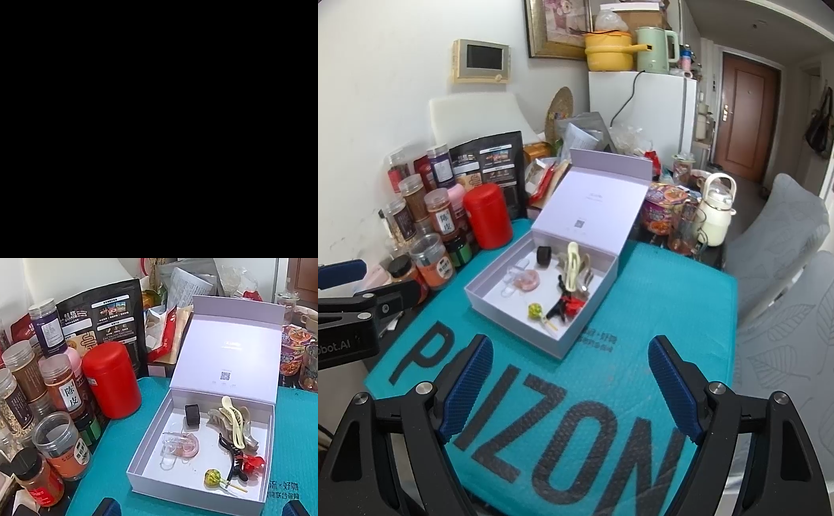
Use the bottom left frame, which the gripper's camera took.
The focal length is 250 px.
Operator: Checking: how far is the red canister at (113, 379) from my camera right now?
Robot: The range from the camera to the red canister at (113, 379) is 50.7 centimeters.
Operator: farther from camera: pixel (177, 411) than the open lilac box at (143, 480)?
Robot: yes
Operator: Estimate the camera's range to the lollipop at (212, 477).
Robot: The range from the camera to the lollipop at (212, 477) is 38.6 centimeters.
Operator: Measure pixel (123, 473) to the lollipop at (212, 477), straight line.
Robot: Taking depth into account, pixel (123, 473) and the lollipop at (212, 477) are 16.8 centimeters apart.
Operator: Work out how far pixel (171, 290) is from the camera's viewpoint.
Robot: The estimated depth of pixel (171, 290) from the camera is 74.4 centimeters.
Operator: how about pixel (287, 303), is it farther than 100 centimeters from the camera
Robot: no
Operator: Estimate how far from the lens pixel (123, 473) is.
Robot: The z-distance from the camera to pixel (123, 473) is 44.6 centimeters.
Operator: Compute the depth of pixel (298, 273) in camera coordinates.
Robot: The photo places pixel (298, 273) at a depth of 319.7 centimeters.
